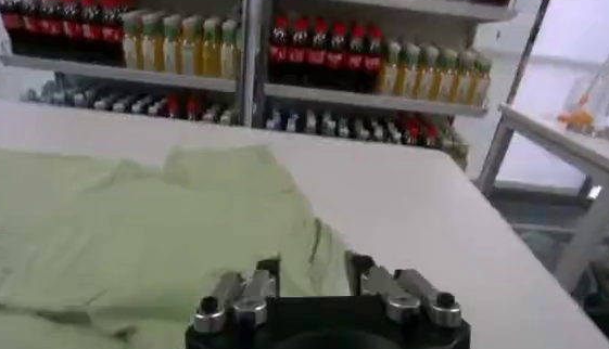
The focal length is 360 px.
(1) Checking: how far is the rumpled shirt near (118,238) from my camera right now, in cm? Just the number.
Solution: 37.4
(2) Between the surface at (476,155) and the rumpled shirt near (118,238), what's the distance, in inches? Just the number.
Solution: 76.7
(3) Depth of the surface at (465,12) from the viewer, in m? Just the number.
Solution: 1.302
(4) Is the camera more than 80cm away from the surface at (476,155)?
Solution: yes
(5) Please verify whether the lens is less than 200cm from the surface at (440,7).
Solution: yes
